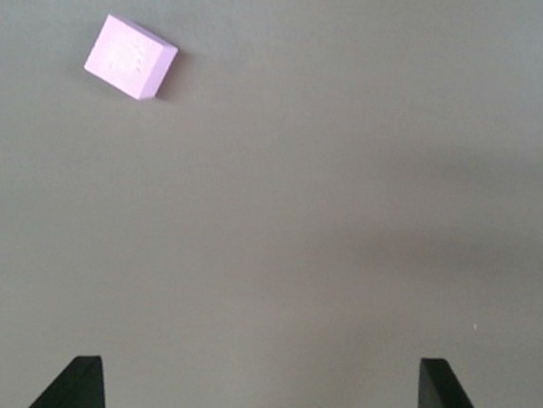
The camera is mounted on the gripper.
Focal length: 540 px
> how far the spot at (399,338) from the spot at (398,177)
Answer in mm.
197
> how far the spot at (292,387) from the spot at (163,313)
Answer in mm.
185
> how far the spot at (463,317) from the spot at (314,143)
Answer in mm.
274
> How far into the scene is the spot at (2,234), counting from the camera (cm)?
65.8
